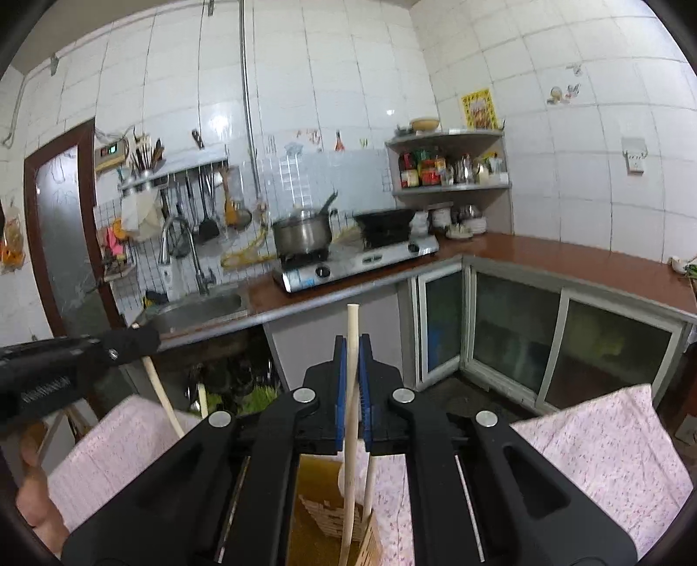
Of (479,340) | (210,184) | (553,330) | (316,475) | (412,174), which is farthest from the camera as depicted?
(412,174)

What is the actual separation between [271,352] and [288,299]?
0.649 feet

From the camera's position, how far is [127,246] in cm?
103.9

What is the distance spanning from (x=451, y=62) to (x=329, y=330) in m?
1.923

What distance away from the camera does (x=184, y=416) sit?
0.405 metres

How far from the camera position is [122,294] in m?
1.070

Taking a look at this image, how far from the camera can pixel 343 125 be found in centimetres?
141.0

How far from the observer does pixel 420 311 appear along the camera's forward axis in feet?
3.741

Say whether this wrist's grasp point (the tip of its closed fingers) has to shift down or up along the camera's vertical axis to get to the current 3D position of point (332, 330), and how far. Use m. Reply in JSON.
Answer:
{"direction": "down", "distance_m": 0.173}

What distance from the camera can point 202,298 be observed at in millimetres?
1124

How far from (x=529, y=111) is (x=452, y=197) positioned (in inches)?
32.00

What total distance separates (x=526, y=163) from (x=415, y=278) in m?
1.006

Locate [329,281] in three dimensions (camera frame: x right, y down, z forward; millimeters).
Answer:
(-69, 14, 993)

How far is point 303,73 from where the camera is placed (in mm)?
1236

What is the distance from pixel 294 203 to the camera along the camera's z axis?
1.388m

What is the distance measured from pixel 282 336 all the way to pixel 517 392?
3.592 feet

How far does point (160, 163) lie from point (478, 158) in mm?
1784

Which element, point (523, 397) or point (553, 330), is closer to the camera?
point (553, 330)

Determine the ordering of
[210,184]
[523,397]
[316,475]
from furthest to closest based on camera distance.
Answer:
[210,184] > [523,397] > [316,475]

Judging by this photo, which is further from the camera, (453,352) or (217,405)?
(453,352)

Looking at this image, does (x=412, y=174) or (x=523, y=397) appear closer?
(x=523, y=397)

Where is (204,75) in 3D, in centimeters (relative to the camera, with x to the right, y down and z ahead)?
(-79.3, -110.7, 100.5)

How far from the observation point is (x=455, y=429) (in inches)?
2.61

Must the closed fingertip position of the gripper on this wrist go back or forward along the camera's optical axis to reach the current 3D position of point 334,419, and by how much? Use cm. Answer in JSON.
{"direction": "back", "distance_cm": 5.7}

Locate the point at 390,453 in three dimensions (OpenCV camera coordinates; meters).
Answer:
(0.012, 0.052, 0.066)

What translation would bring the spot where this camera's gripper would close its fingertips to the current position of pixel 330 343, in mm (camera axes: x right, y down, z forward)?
(-73, 230, 927)

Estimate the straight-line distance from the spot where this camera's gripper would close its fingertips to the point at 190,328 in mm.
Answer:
857
